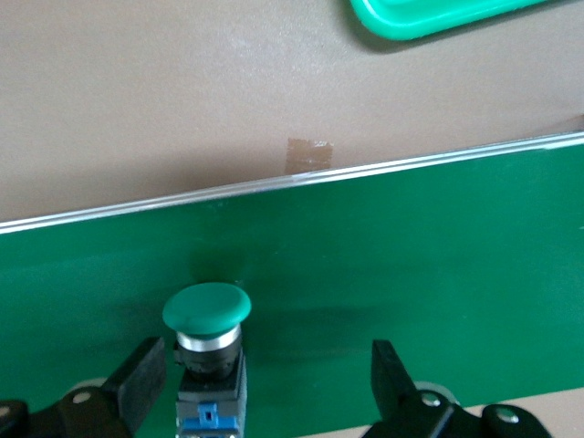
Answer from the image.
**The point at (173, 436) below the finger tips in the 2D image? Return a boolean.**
True

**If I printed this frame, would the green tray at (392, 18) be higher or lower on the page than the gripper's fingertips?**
Higher

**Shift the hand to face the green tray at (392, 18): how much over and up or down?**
6.4 cm right; 16.3 cm up

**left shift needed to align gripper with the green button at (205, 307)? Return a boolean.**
True

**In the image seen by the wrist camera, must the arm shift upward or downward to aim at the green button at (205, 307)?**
Up

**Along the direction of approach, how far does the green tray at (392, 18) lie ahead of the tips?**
4.1 cm

